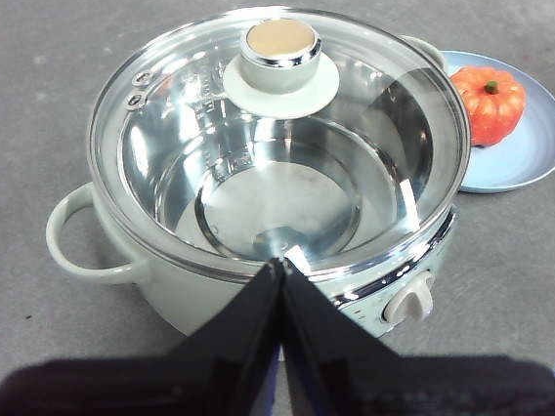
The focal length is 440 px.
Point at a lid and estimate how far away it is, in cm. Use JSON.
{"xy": [224, 186], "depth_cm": 38.8}
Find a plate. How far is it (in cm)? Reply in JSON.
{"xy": [530, 152], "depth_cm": 44.9}
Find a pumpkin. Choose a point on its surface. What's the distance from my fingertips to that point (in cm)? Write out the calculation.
Where the fingertips would meet: at (279, 271), depth ≈ 13.3 cm
Pumpkin: at (492, 96), depth ≈ 42.1 cm
Forward = object depth - fingertip depth = 42.1 - 13.3 = 28.8 cm
Right of the fingertips ≈ 20.1 cm
Down from the fingertips ≈ -10.9 cm
Distance = sqrt(forward^2 + right^2 + down^2) = sqrt(28.8^2 + 20.1^2 + (-10.9)^2) = 36.8 cm
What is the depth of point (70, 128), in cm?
48.3
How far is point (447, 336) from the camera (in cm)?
34.2
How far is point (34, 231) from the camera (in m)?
0.403
